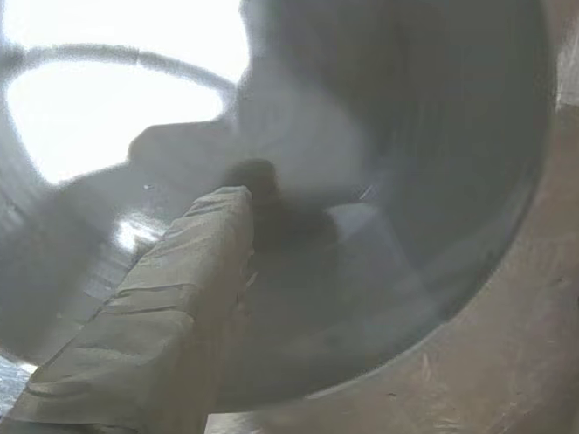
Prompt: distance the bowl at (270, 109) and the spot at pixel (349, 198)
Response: 3.4 centimetres

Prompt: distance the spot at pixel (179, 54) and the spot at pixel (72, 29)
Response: 2.2 centimetres

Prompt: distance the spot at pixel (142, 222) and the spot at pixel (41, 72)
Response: 4.0 centimetres

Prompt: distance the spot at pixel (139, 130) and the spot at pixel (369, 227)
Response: 6.7 centimetres

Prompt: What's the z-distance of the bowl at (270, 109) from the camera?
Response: 14.6 centimetres

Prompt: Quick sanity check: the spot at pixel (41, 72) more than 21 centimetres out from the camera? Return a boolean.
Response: False

